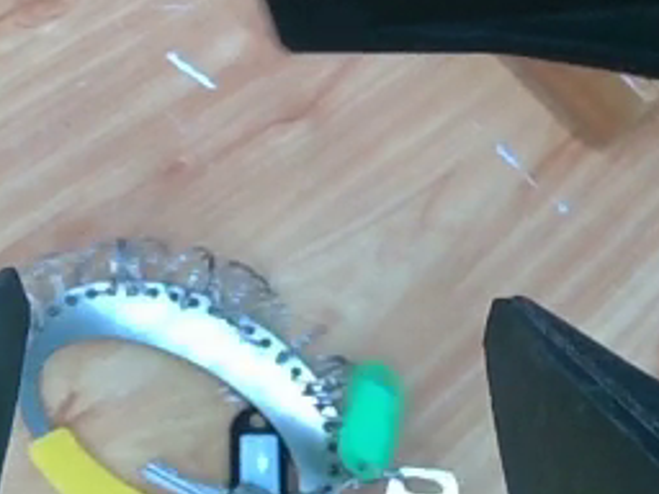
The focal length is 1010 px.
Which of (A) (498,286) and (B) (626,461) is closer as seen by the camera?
(B) (626,461)

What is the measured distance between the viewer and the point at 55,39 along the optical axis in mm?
434

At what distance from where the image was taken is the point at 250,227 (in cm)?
41.6

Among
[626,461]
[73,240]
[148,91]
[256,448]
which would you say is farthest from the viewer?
[148,91]

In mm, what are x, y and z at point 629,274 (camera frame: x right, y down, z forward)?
(125, 11, 433)

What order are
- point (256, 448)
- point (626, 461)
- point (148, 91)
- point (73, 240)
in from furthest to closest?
point (148, 91) > point (73, 240) > point (256, 448) > point (626, 461)

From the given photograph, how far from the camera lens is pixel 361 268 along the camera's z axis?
417 mm

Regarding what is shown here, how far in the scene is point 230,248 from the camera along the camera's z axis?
412mm

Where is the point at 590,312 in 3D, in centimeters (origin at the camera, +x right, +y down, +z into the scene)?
(10.7, 2.6, 42.4)

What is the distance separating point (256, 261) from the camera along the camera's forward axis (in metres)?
0.412

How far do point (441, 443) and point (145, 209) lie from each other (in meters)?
0.150

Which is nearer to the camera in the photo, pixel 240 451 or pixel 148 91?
pixel 240 451

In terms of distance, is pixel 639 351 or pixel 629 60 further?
pixel 639 351

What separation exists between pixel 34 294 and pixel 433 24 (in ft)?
1.014

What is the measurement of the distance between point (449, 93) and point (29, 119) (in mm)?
184

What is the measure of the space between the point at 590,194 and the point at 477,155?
51 mm

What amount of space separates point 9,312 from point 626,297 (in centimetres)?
33.3

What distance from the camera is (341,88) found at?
445mm

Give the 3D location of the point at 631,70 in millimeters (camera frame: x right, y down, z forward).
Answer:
(32, -19, 109)

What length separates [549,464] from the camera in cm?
12.3

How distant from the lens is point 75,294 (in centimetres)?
38.1

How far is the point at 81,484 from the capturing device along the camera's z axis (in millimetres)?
368

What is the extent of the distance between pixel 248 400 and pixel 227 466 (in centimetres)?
2.6
